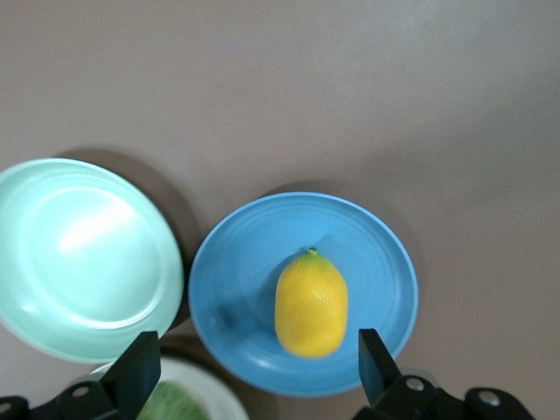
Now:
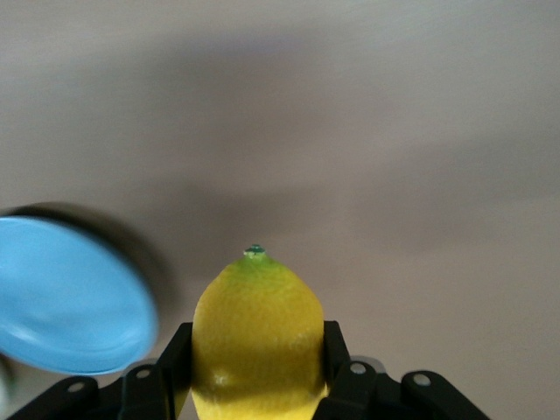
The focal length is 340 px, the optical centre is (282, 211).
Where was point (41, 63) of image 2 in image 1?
[281, 42]
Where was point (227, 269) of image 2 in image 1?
moved
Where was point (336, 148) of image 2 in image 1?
out of view
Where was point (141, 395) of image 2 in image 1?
on the gripper
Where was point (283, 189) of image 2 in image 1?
[523, 80]
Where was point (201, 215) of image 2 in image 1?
[442, 142]
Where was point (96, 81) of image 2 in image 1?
[330, 40]
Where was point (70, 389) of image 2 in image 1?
on the gripper
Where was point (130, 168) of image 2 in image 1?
[366, 115]
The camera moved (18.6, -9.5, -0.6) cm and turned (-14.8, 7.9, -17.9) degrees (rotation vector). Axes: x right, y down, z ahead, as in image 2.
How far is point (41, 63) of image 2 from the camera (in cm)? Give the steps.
Same point in image 1: (281, 42)
Lens distortion: small
Without the rotation = (281, 42) rotated by (14.8, -7.9, 17.9) degrees = (307, -83)
Shift in x = 307 - 41 = 266 px
Pixels from centre = 307 - 282 = 25 px
Depth = (focal length · move right - pixels from centre · move ahead) / shift = (340 · 18.6 - 25 · (-0.6)) / 266 = (6324 - (-15)) / 266 = 6339 / 266 = 23.8 cm
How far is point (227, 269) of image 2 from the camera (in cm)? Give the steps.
Same point in image 1: it moved, so can't triangulate
Depth by eye ≈ 15.3 cm
